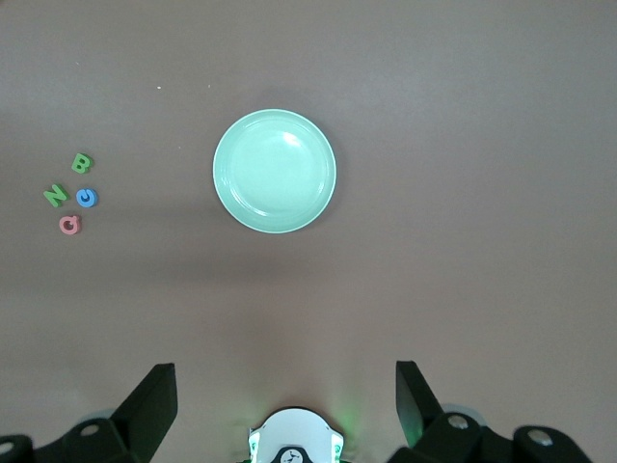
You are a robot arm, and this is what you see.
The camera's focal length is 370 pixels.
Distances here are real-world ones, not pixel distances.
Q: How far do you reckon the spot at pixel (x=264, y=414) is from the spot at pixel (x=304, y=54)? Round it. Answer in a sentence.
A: It comes to 26 in.
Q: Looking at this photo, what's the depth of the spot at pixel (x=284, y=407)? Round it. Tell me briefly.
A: Around 29 in.
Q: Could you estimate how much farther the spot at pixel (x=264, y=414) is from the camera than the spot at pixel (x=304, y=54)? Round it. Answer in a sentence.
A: The spot at pixel (x=264, y=414) sits 6 in further back.
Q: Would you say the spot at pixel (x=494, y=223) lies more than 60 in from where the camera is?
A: No
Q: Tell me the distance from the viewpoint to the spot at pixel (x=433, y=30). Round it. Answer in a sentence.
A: I'd estimate 22 in.
